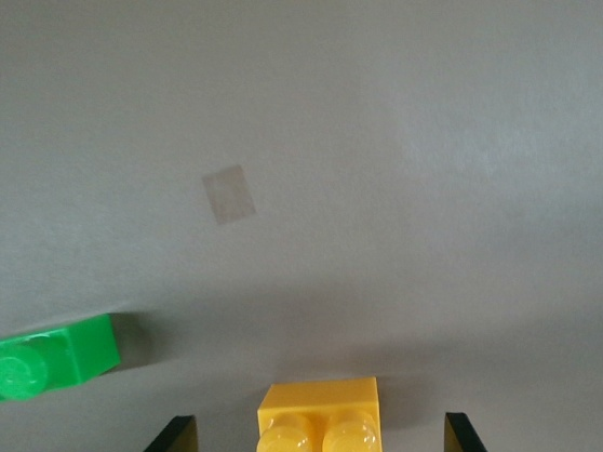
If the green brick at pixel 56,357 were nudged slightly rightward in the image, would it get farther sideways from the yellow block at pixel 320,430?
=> no
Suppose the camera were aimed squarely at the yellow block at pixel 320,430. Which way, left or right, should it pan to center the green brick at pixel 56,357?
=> left
